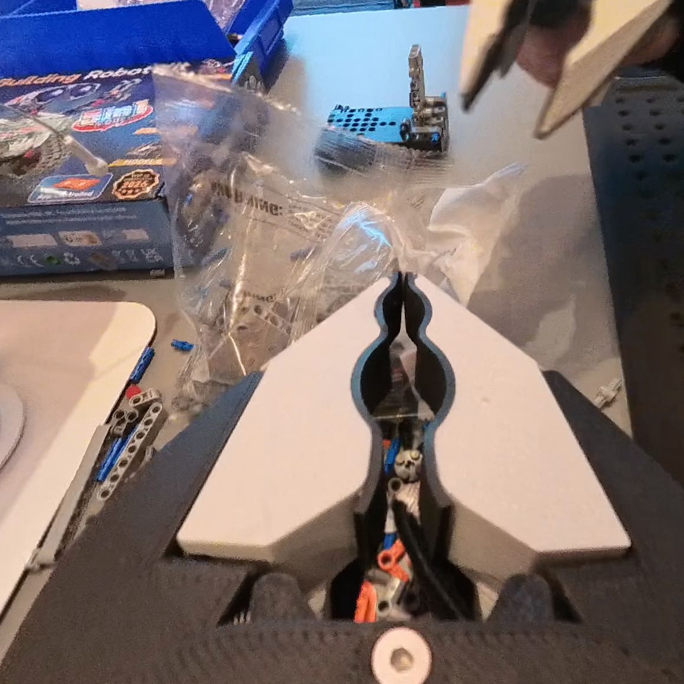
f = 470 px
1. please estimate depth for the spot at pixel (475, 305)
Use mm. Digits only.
289
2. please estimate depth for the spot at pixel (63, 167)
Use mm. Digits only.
364
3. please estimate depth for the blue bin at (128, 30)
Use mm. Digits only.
458
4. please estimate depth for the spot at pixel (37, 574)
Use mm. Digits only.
249
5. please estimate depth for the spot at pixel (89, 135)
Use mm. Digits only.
389
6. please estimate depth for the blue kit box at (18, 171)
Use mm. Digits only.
373
